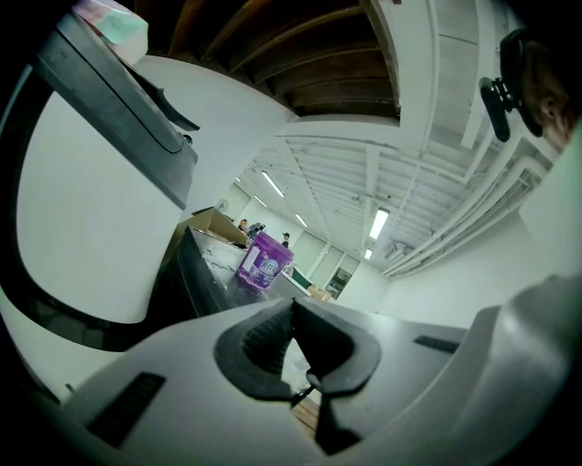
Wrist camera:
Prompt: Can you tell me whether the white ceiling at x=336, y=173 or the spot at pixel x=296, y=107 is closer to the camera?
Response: Between the white ceiling at x=336, y=173 and the spot at pixel x=296, y=107, the one closer to the camera is the spot at pixel x=296, y=107.

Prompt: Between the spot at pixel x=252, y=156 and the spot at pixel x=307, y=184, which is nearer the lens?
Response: Out of the spot at pixel x=307, y=184 and the spot at pixel x=252, y=156, closest to the camera is the spot at pixel x=252, y=156.

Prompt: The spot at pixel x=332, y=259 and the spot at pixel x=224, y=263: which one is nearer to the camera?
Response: Of the two, the spot at pixel x=332, y=259 and the spot at pixel x=224, y=263, the one nearest the camera is the spot at pixel x=224, y=263.

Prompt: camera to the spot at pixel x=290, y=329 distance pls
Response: The picture puts the spot at pixel x=290, y=329 at a depth of 0.10 m.

